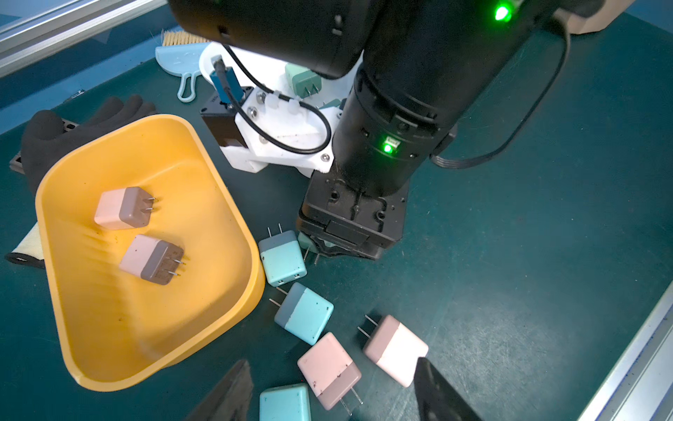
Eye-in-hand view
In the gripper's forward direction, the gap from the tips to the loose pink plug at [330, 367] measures 67 mm.
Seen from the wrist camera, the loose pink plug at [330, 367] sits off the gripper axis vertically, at 106 mm down.
